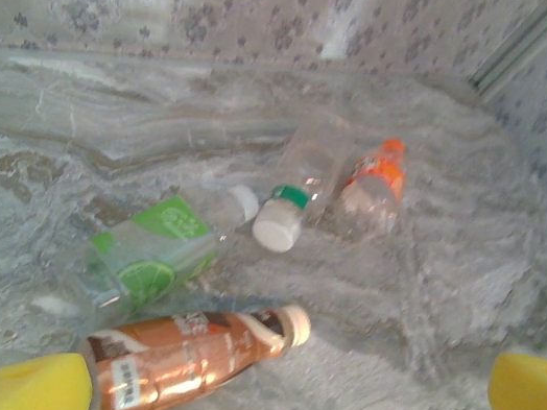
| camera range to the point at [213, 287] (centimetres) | 34.3 |
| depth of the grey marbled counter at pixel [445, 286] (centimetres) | 43.8 |
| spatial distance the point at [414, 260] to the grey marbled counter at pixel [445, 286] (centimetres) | 4.3 |
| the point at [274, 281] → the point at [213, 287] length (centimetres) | 5.6 |
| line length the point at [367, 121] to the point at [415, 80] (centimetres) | 16.8 |
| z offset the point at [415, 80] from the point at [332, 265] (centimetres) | 24.9 |
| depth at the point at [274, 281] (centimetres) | 36.7 |
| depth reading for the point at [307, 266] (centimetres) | 38.9 |
